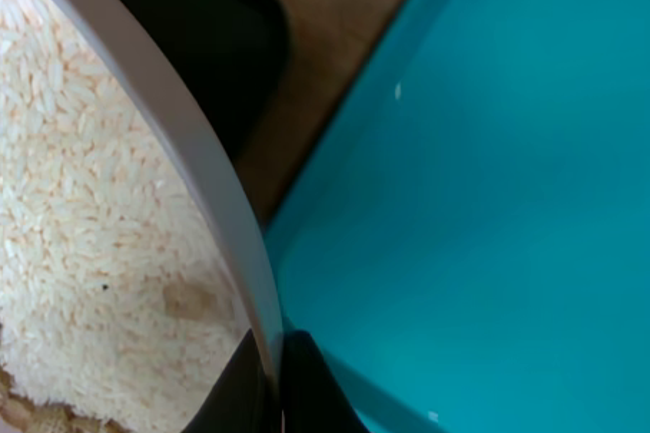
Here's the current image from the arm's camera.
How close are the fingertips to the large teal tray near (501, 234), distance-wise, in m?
0.154 m
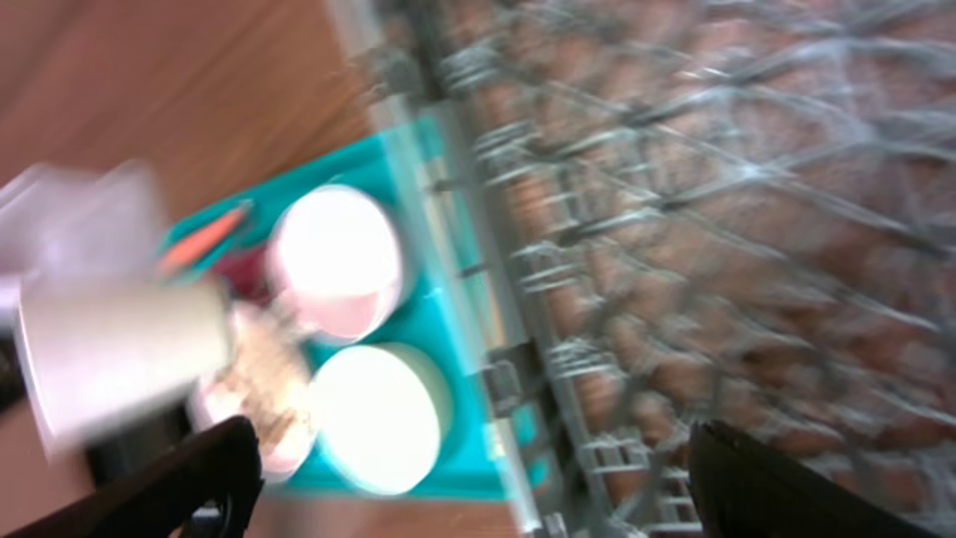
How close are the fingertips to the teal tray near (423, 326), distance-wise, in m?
0.314 m
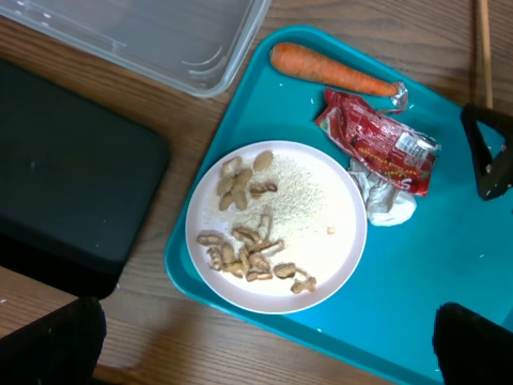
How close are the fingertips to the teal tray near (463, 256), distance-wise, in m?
0.374 m
